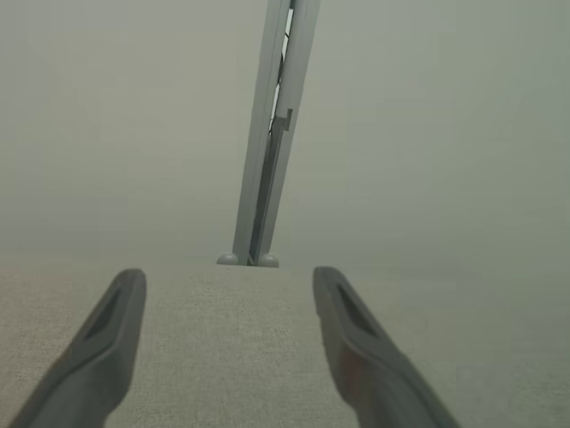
Depth reading at the surface at x=49, y=417? Use centimetres. Tell me briefly.
=> Roughly 6.0 centimetres from the viewpoint.
Report the depth value at the surface at x=459, y=141. Use centimetres. Answer in a sentence.
=> It's roughly 76.0 centimetres from the lens.
Give me the range from the camera to the surface at x=434, y=316. Use centimetres. Tell me briefly.
=> Estimated at 42.4 centimetres.
Tell me if the surface at x=417, y=167 is beyond 200 centimetres from the camera. Write 1 for yes and 0 for no.
=> 0
